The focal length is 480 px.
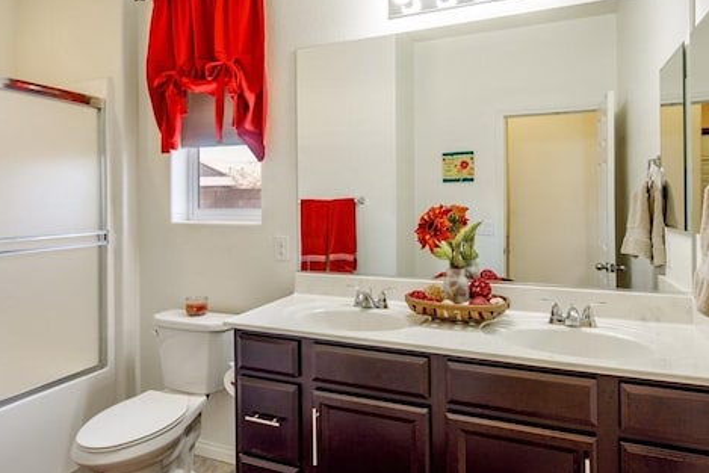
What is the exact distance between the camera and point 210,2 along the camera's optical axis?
2.31 m

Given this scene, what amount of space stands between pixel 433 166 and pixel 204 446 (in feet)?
6.00

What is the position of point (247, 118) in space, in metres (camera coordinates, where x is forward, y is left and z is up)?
(2.23, 0.51, 0.56)

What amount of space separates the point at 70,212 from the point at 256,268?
98 cm

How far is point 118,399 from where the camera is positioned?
8.61ft

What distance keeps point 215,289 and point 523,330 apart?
59.5 inches

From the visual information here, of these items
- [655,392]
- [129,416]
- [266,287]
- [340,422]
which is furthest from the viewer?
[266,287]

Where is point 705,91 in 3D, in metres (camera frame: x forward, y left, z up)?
(1.46, -1.04, 0.43)

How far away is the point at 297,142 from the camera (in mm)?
2241

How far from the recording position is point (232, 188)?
2.55 m

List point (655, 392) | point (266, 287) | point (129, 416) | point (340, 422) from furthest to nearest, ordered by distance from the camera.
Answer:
point (266, 287) → point (129, 416) → point (340, 422) → point (655, 392)

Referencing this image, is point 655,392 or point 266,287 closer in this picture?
point 655,392

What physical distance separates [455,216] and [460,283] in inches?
10.4

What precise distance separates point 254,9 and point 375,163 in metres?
0.95

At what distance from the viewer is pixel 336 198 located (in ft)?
7.21

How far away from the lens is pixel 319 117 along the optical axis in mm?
2190

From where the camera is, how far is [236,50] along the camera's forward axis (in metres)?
2.25

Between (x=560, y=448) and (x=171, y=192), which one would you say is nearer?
(x=560, y=448)

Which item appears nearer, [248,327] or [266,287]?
[248,327]

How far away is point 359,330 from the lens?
196cm

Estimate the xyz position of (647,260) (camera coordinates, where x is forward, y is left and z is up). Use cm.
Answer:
(174, -102, -8)

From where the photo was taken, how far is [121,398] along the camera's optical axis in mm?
2628

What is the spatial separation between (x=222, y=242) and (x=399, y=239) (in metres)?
0.93
